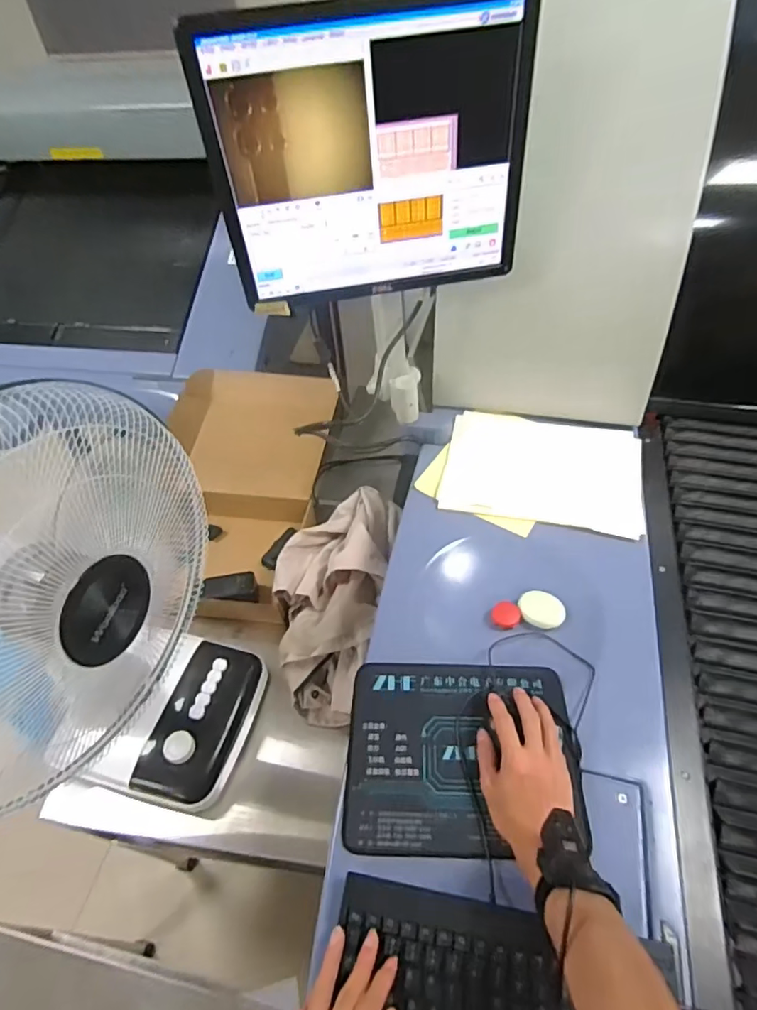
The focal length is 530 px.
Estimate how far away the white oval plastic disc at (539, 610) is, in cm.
74.0
